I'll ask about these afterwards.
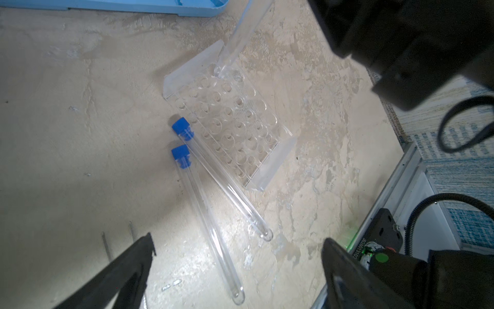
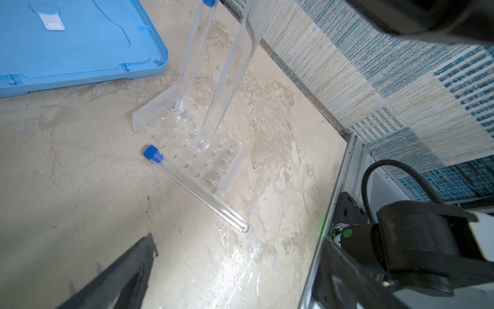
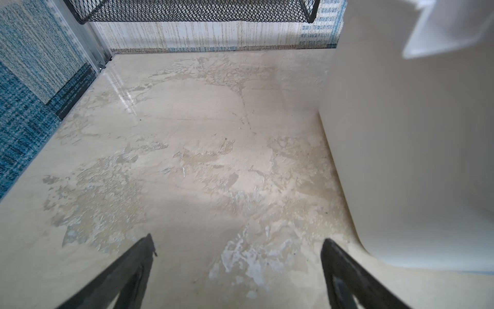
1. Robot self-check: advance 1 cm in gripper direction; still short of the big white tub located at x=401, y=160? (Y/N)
Y
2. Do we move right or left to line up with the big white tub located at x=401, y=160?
right
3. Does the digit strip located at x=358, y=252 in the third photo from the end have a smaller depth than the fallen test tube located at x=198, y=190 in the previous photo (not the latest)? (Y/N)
N
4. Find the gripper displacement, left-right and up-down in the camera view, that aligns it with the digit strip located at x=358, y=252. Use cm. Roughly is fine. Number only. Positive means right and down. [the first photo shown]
[19, 16]
